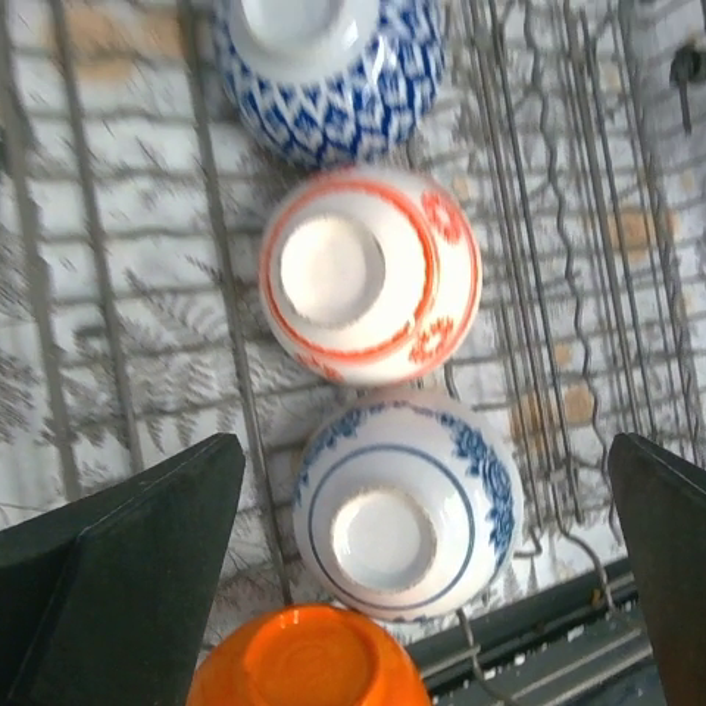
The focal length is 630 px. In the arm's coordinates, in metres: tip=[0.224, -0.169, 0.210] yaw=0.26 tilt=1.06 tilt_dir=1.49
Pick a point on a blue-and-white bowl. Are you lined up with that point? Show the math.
Blue-and-white bowl: pixel (405, 500)
Where the gripper would land, going straight down: (225, 427)
Error right in the image ≈ 0.054 m
Error up in the image ≈ -0.029 m
Image right, in the arm's axes = (cos(yaw), sin(yaw)) = (cos(0.26), sin(0.26)) = (0.966, 0.257)
Image up, in the arm's axes = (-sin(yaw), cos(yaw)) = (-0.257, 0.966)
Move = error right × image right + error up × image up = 0.054 × (0.966, 0.257) + (-0.029) × (-0.257, 0.966) = (0.060, -0.014) m
New position = tip + move = (0.224, -0.169) + (0.060, -0.014) = (0.284, -0.183) m
Distance to move = √(0.060² + (-0.014)²) = 0.062 m
Lined up (within 0.02 m)? 0.062 ≥ 0.02, so no
